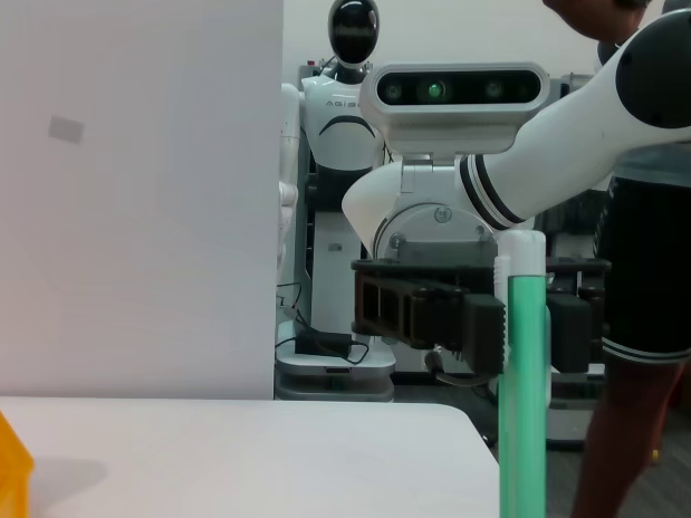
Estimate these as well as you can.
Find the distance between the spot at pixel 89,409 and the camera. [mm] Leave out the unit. 648
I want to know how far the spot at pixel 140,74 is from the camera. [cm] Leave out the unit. 64.3
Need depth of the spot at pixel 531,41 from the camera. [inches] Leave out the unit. 107.7
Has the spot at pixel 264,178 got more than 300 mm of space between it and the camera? Yes
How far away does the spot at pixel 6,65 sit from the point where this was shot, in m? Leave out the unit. 0.628
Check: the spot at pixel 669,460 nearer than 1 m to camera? No
